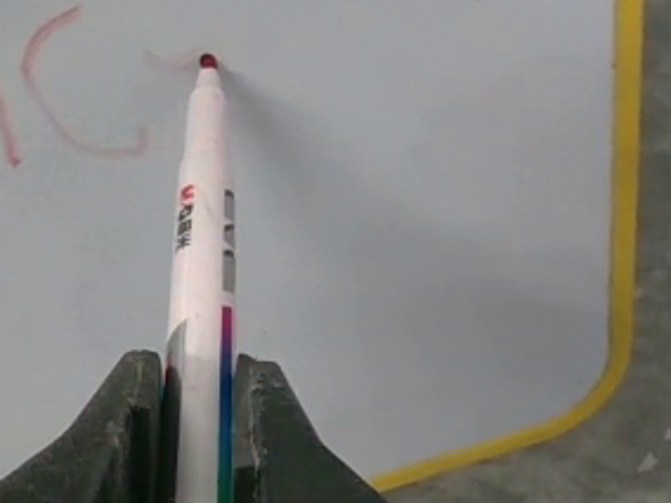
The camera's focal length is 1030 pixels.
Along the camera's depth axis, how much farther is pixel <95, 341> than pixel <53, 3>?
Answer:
1.8in
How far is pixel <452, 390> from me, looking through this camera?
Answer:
10.7in
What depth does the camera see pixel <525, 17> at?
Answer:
8.6in
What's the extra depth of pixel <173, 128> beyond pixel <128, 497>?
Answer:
3.8in
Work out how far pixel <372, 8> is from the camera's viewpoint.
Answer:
8.1in
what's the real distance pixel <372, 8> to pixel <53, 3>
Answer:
2.5in
